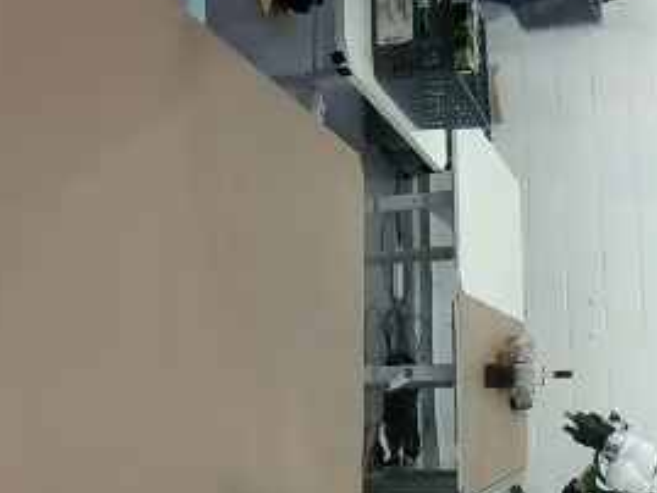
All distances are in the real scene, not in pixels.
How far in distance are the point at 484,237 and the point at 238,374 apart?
7.802 ft

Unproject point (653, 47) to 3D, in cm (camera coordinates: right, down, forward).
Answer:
(167.7, -107.8, 435.5)

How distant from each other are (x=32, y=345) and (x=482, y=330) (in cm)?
248.7

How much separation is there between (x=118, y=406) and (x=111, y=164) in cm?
18.6

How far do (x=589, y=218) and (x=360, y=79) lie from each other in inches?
127.63

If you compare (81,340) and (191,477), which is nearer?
(81,340)

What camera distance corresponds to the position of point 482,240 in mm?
3068

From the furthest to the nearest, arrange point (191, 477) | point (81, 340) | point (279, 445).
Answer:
point (279, 445) > point (191, 477) > point (81, 340)

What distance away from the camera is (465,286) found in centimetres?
277.6

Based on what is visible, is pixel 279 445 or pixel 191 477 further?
pixel 279 445

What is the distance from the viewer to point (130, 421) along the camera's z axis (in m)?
0.67

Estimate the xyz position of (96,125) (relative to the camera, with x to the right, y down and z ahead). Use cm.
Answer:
(-17.6, -9.4, 65.5)

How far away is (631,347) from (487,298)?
56.78 inches

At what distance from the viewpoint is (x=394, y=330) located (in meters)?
4.06

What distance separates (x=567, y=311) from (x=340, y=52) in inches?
130.47

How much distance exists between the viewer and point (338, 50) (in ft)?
4.17

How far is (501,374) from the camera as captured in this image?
3104 mm

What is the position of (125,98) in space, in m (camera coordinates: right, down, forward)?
(-0.164, -0.121, 0.697)

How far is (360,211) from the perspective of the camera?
4.020ft

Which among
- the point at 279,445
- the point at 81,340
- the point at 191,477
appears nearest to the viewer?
the point at 81,340

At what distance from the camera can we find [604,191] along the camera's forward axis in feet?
14.22

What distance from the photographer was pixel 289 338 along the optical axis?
96.8cm
